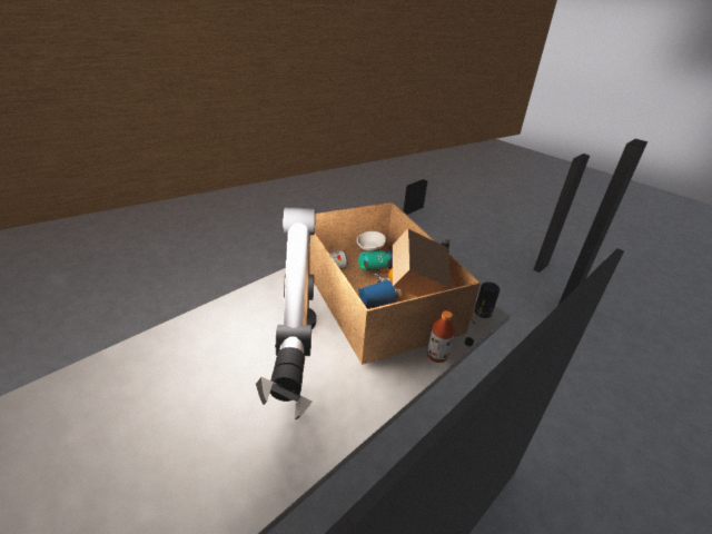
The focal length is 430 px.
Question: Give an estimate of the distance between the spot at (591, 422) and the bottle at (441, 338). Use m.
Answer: 1.36 meters

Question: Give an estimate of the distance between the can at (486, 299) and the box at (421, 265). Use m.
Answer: 0.35 meters

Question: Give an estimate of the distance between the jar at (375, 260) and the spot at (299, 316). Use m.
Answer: 0.55 meters

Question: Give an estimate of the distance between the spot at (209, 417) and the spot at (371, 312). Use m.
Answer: 0.52 meters

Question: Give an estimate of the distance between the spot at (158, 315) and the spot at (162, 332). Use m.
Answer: 1.32 meters

